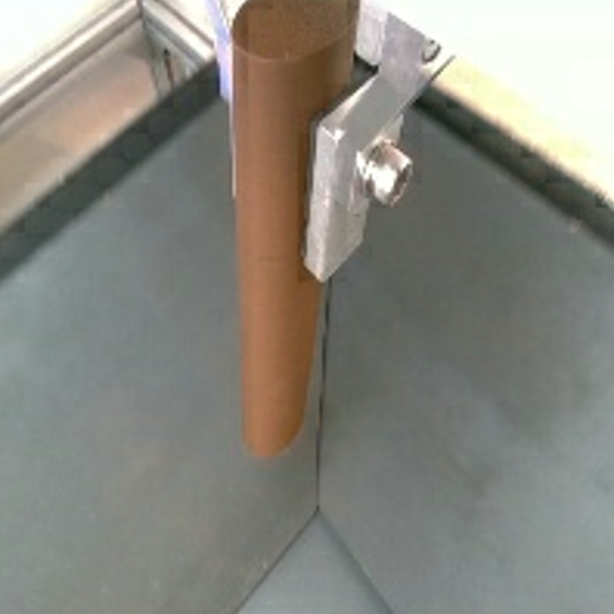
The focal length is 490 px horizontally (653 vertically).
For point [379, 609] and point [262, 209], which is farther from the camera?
Point [379, 609]
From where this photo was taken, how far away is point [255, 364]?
Approx. 7.3 in
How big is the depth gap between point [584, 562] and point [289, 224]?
Approx. 4.2 in
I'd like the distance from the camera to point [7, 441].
Approx. 9.6 in
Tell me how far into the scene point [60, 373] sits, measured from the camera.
Approx. 10.0 in
